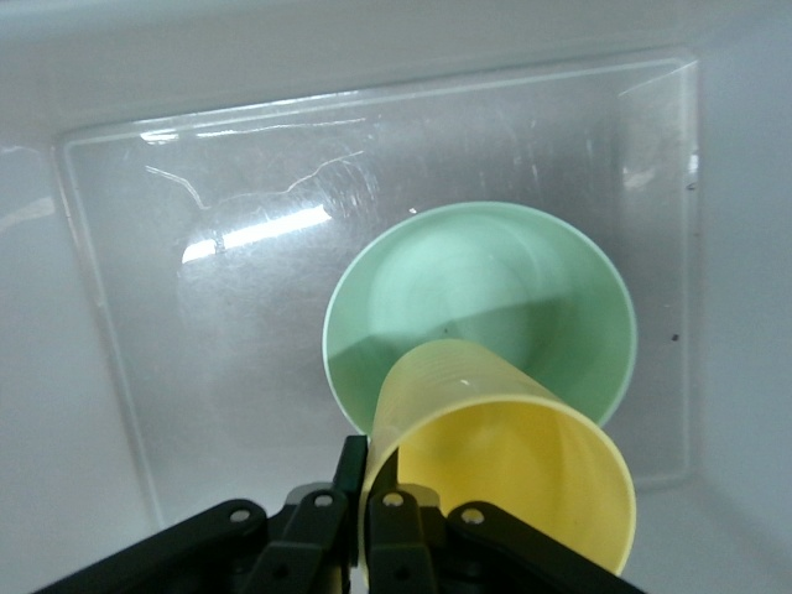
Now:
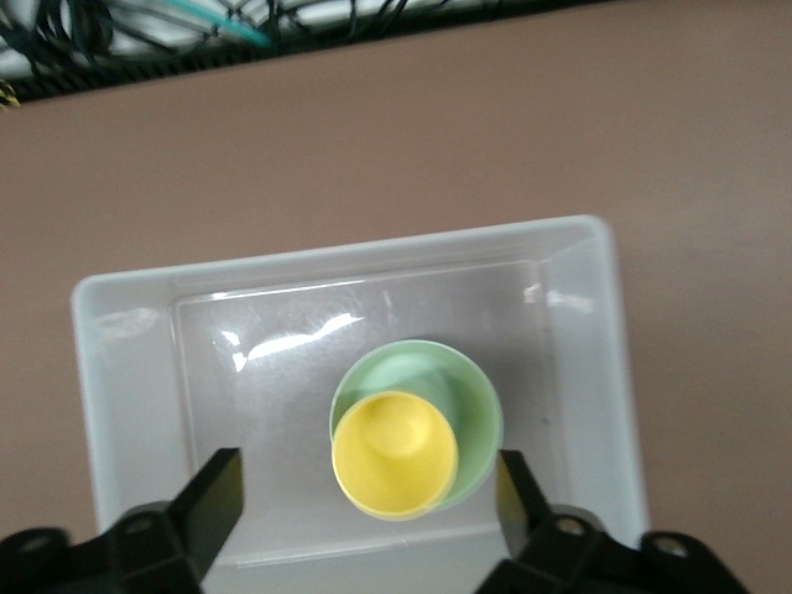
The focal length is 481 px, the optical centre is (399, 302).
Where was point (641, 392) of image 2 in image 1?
out of view
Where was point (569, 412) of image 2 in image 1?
[720, 325]
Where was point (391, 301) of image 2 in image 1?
[430, 136]
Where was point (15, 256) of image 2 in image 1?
out of view
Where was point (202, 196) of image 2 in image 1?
out of view
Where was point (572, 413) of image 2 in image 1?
[726, 327]
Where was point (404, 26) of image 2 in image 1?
out of view
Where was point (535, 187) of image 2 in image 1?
out of view
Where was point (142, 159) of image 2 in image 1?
out of view
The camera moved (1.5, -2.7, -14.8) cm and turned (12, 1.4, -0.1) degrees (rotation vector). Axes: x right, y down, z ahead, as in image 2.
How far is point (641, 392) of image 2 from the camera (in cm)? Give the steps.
In image 1: out of view, so can't triangulate
Estimated depth ≈ 38.0 cm
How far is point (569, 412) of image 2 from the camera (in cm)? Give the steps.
In image 1: (720, 325)
Lens distortion: small
With the camera's turn undone = (720, 325) rotated by (-12, -1.4, 0.1) degrees = (713, 428)
Shift in x = 713 − 569 = 144 px
Pixels from centre = 713 − 399 = 314 px
Depth = (focal length × move right − pixels from centre × move ahead) ÷ shift = (481 × 1.5 − 314 × (-14.8)) ÷ 144 = (721.5 − (-4647.2)) ÷ 144 = 5368.7 ÷ 144 = 37.3 cm
